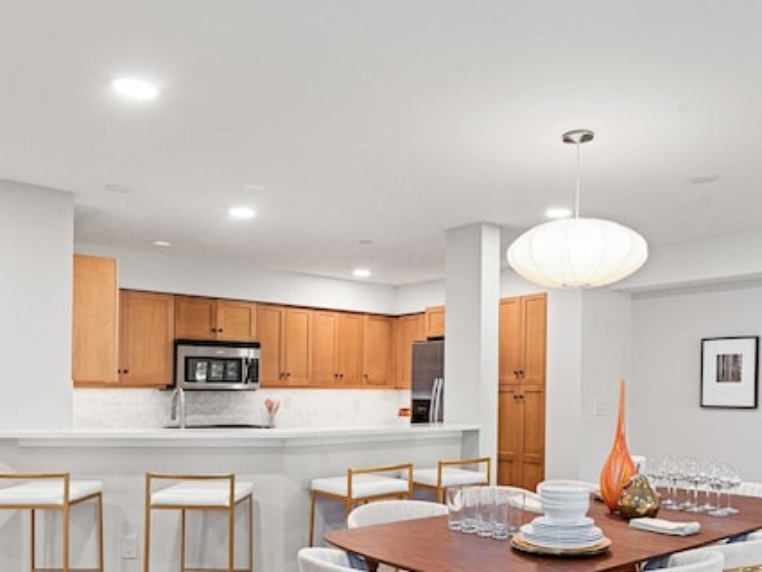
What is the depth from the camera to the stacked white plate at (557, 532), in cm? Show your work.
Edge pixels: (519, 531), (604, 533)
Actual span across the view ≈ 29.1 cm
Apparent span = sqrt((604 - 519)^2 + (533 - 531)^2) = 85 px
Focal length ≈ 730 px
Depth = focal length * actual span / apparent span = 730 * 29.1 / 85 = 249.9 cm
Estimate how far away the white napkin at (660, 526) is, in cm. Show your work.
Edge pixels: (628, 523), (699, 530)
Actual span across the view ≈ 28.0 cm
Apparent span = sqrt((699 - 628)^2 + (530 - 523)^2) = 71 px
Depth = focal length * actual span / apparent span = 730 * 28.0 / 71 = 287.9 cm
